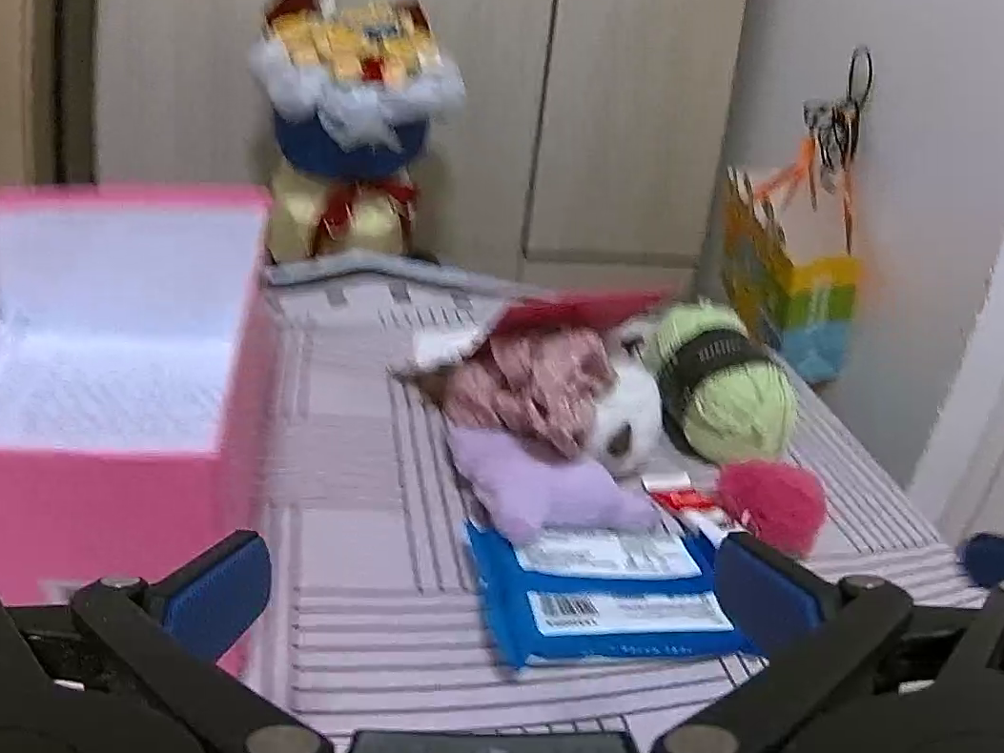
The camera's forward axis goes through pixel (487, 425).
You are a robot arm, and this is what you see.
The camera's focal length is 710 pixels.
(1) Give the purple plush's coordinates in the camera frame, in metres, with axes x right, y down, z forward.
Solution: (0.019, 0.054, 0.318)
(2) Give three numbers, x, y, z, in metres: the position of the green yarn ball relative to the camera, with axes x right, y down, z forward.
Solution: (0.151, 0.025, 0.403)
